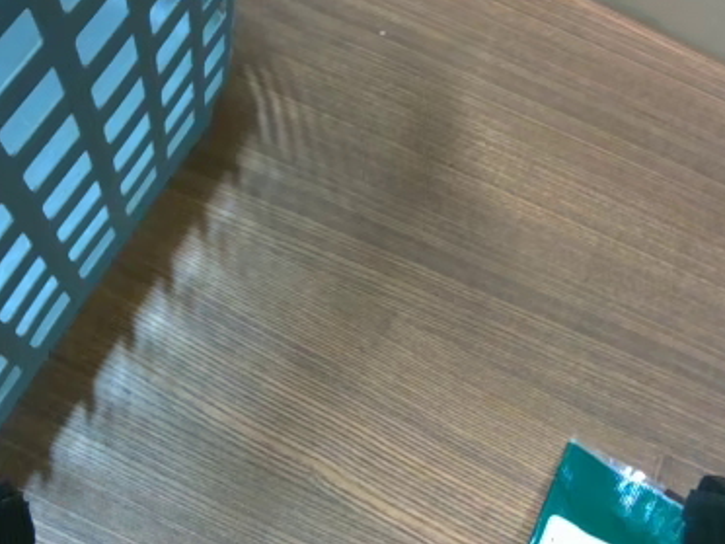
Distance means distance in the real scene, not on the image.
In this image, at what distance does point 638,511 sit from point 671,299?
0.127 meters

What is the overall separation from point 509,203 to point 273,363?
0.171m

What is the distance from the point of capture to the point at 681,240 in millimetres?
389

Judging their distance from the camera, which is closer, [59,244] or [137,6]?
[137,6]

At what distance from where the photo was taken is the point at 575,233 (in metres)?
0.383

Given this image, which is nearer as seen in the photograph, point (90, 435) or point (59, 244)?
point (59, 244)

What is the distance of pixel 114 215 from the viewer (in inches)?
11.14

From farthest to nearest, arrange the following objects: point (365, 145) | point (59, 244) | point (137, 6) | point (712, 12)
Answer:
point (712, 12) > point (365, 145) > point (59, 244) > point (137, 6)

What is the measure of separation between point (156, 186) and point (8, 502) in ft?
0.831

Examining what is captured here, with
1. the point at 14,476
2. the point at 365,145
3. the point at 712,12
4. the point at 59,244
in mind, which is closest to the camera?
the point at 59,244

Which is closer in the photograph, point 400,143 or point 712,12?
point 400,143

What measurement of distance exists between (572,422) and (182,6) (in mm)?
274

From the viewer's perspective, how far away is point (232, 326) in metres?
0.336

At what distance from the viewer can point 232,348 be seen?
1.089ft

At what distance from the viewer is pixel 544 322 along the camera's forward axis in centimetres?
35.8

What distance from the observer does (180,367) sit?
0.324 m

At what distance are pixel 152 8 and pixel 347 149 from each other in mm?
175

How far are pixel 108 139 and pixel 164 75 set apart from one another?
40 mm

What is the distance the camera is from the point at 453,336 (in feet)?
1.144

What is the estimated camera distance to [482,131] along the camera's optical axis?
0.403 metres

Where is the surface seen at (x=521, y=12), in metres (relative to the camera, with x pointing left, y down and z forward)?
(-0.111, -0.180, 0.445)

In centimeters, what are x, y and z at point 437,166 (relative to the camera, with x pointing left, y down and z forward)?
(-4.6, -6.4, 38.9)

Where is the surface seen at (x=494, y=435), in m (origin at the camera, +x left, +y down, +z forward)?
(-0.069, 0.086, 0.330)
